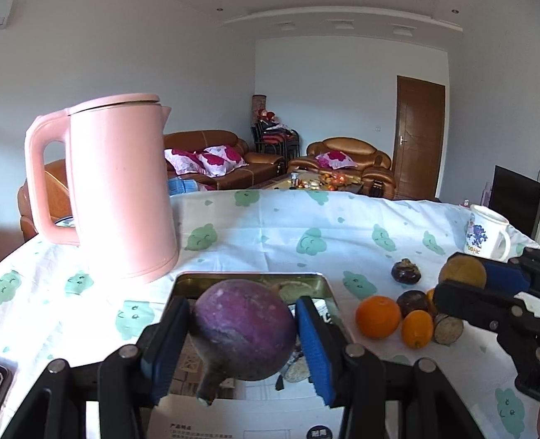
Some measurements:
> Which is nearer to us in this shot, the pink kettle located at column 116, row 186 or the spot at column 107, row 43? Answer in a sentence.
The pink kettle located at column 116, row 186 and the spot at column 107, row 43 differ in depth, and the closer of them is the pink kettle located at column 116, row 186.
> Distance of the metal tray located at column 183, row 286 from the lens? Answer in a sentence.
The metal tray located at column 183, row 286 has a depth from the camera of 0.237 meters.
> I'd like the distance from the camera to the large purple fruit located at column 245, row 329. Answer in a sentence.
The large purple fruit located at column 245, row 329 has a depth from the camera of 0.093 meters.
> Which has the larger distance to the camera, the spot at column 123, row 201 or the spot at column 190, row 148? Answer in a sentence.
Checking the spot at column 123, row 201 against the spot at column 190, row 148, the farther from the camera turns out to be the spot at column 190, row 148.
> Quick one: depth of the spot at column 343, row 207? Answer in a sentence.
The image puts the spot at column 343, row 207 at a depth of 0.463 meters.
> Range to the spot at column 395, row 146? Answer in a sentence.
The spot at column 395, row 146 appears at a camera distance of 3.840 meters.
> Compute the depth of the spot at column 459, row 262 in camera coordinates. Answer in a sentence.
In this image, the depth of the spot at column 459, row 262 is roughly 0.110 meters.
